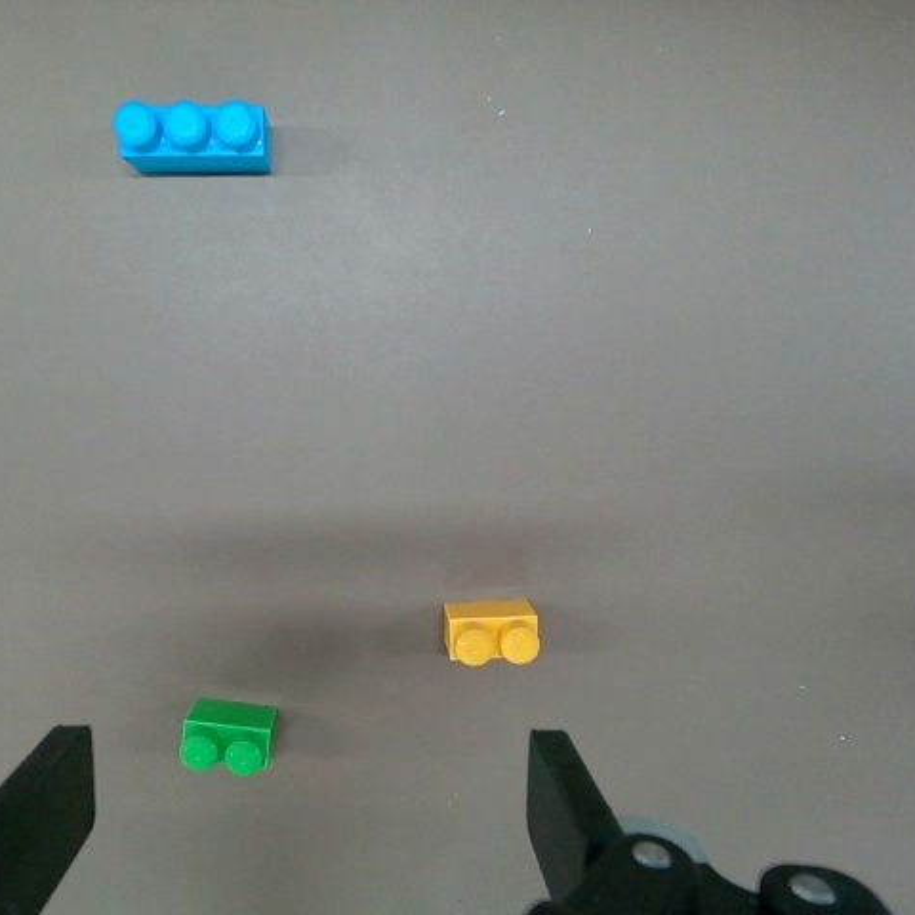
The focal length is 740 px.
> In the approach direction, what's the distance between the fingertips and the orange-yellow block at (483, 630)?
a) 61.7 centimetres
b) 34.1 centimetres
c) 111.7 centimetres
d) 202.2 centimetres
b)
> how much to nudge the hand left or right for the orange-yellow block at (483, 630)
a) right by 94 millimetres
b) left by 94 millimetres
a)
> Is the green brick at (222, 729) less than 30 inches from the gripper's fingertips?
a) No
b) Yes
b)
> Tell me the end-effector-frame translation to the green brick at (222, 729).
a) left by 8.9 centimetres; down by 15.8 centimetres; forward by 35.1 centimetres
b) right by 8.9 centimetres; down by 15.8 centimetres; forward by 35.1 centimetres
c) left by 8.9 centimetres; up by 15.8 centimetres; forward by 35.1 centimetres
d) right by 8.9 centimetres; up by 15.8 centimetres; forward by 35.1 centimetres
a)
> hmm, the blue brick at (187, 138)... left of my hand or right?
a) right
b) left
b)
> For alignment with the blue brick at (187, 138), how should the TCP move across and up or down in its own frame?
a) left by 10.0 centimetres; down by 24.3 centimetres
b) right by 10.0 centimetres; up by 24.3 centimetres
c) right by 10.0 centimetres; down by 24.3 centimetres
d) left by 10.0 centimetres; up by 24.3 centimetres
d)
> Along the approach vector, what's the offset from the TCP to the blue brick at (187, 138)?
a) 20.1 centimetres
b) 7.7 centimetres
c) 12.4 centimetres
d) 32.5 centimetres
d)
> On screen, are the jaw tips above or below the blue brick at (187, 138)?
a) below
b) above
a)
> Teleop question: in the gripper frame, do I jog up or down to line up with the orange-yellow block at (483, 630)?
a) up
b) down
b)
